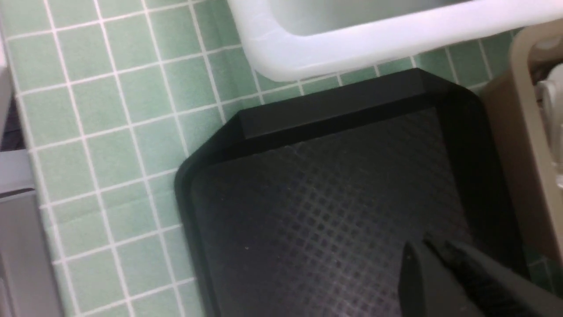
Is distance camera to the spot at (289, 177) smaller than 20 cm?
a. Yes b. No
b
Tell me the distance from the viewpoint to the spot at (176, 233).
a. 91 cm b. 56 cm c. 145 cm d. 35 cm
d
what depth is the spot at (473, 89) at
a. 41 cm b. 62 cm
a
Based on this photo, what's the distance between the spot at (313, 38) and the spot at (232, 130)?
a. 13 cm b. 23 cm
a
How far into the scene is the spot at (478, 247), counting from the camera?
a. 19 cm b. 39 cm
b
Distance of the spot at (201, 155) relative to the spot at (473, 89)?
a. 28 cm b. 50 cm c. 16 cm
a
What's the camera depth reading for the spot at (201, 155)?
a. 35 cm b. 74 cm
a
